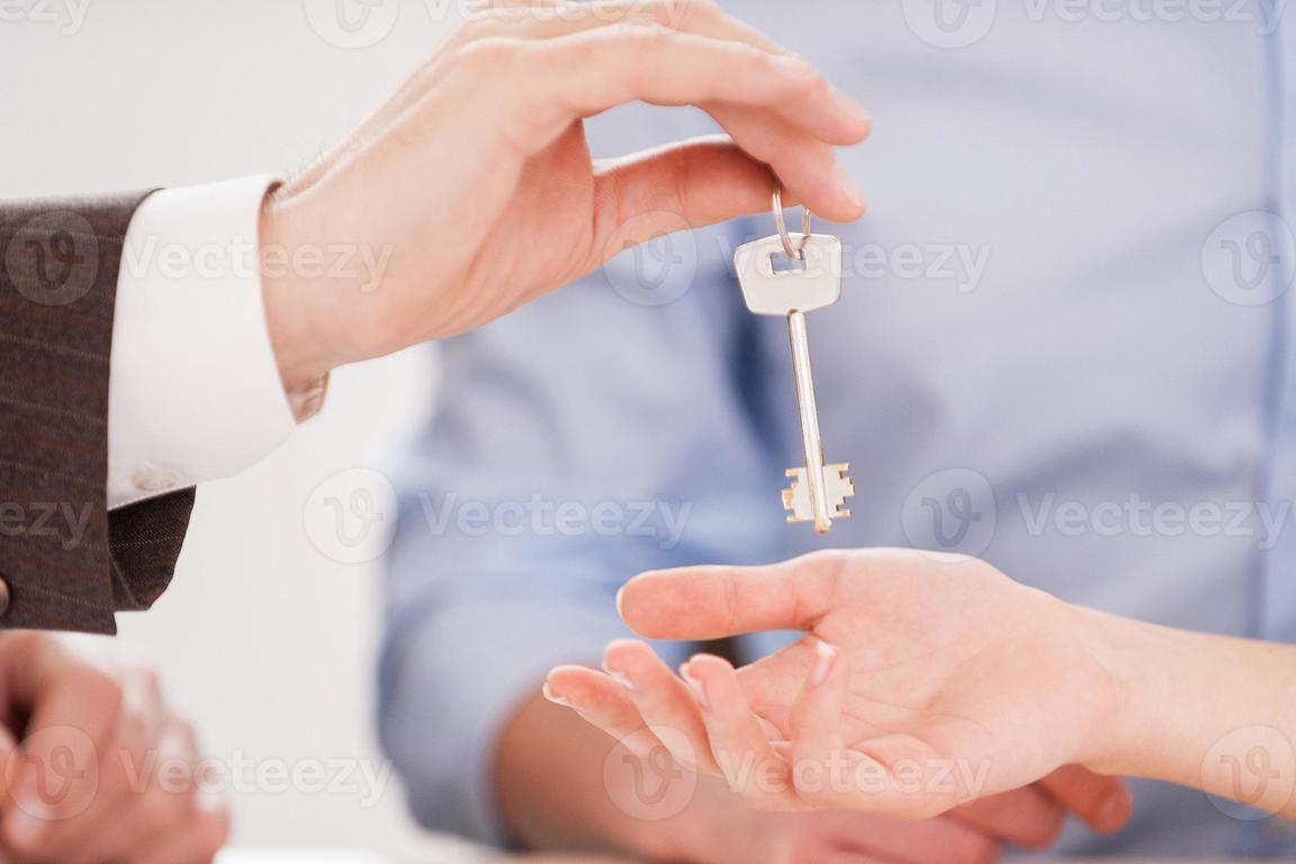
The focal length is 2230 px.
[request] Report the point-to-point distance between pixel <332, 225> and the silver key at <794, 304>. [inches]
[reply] 5 in
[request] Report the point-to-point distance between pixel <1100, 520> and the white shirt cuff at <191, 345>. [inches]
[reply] 16 in
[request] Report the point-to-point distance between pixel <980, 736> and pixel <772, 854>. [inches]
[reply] 4 in
